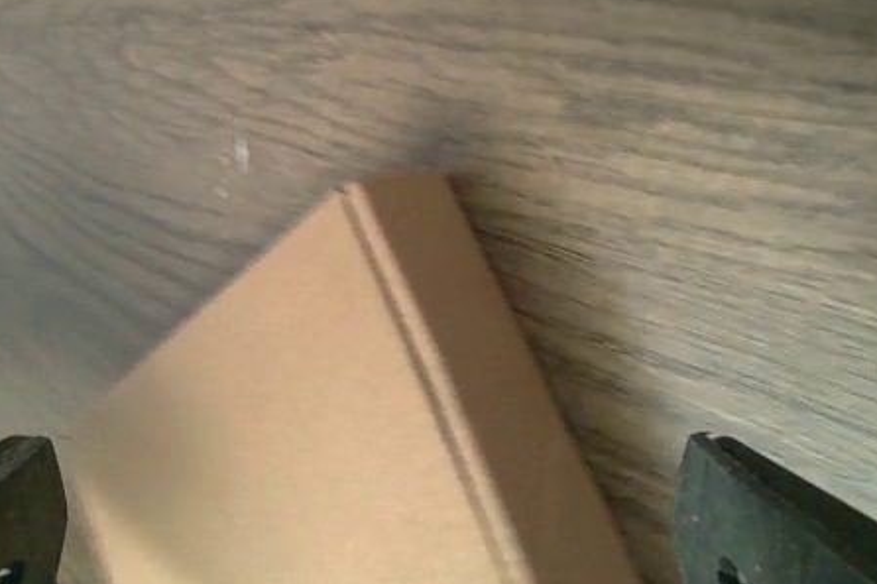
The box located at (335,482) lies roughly 8.2 cm from the fingertips.
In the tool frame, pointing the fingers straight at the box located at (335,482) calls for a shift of 0.7 cm left and 5.8 cm down.
